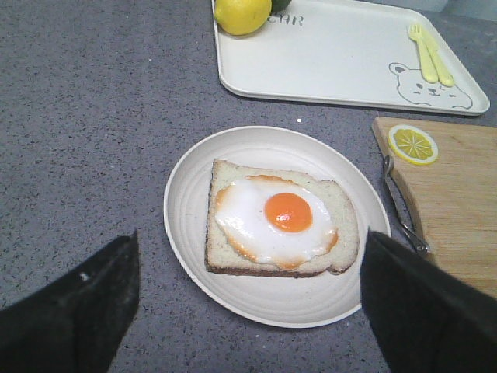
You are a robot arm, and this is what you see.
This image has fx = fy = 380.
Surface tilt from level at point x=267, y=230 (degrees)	5
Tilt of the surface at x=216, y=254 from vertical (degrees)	84
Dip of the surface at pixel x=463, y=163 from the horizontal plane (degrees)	2
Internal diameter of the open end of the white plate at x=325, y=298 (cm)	18.4
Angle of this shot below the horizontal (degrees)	52
